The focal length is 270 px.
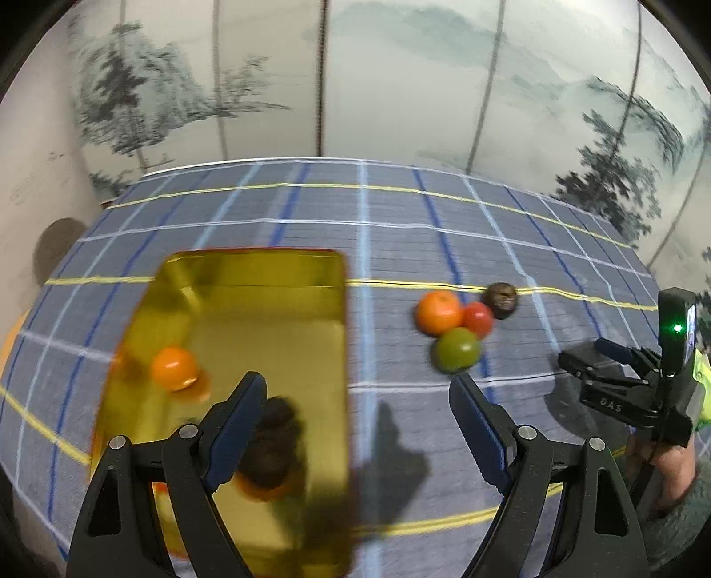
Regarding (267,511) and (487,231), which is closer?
(267,511)

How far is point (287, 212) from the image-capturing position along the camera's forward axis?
0.352 meters

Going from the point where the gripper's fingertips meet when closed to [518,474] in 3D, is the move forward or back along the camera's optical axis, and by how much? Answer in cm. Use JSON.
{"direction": "back", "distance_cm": 7.9}

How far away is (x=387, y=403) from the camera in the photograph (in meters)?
0.194

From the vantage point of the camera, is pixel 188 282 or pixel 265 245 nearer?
pixel 188 282

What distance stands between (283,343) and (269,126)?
883mm

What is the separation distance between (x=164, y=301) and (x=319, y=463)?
195 mm

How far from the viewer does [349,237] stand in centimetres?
32.0

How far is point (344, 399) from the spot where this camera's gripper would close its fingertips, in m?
0.071

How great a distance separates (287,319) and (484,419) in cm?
19.0

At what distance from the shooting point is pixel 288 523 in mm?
130

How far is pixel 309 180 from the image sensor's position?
42.2 centimetres

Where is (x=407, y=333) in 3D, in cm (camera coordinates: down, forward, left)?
(2.9, 23.6, -4.5)

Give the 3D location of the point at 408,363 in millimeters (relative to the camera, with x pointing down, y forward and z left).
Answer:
(52, 216, -43)

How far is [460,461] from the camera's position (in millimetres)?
163

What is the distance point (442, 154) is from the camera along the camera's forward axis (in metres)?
0.761

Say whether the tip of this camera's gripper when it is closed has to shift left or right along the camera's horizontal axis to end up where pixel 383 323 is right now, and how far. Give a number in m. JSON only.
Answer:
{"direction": "right", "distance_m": 0.025}

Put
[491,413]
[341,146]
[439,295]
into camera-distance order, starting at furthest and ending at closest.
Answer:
[341,146]
[439,295]
[491,413]

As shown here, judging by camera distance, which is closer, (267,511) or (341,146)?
(267,511)

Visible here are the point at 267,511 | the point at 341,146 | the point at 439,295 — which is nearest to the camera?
the point at 267,511

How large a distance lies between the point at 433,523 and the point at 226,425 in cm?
15.7

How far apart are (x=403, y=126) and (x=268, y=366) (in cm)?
79.6

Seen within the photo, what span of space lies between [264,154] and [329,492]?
3.400ft

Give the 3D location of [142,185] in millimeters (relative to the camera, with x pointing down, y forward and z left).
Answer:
(-259, 433, 480)

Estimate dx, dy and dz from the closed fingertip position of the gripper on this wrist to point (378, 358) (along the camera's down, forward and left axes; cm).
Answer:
(1.3, 8.8, -1.8)

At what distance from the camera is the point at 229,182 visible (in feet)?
1.355

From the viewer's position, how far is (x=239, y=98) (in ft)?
2.378
